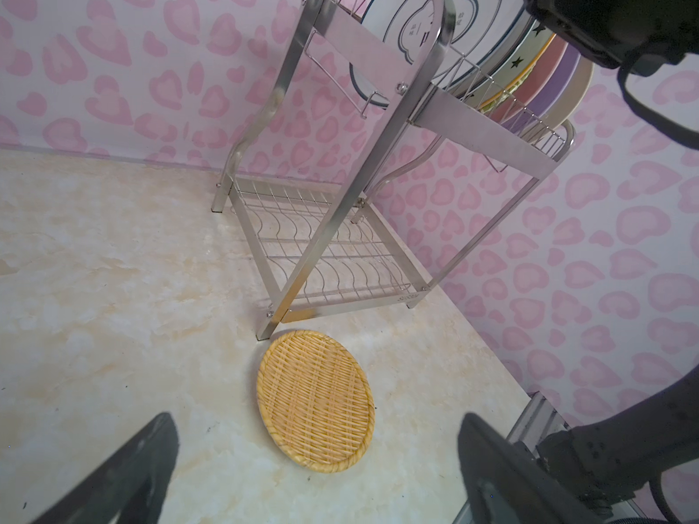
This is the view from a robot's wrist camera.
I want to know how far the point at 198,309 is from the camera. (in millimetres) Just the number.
398
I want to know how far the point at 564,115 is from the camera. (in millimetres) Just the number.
455
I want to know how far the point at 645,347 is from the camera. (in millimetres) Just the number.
656
